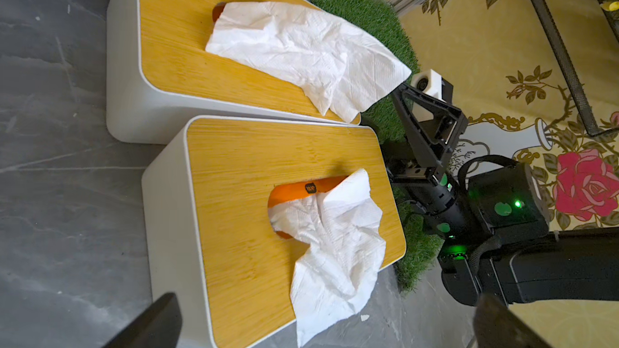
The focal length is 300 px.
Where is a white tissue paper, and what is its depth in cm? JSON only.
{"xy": [295, 42], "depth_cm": 21.6}
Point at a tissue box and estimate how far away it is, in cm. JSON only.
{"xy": [220, 257], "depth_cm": 16.8}
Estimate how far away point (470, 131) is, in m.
0.727
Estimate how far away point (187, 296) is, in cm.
17.2
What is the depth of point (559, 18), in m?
0.612
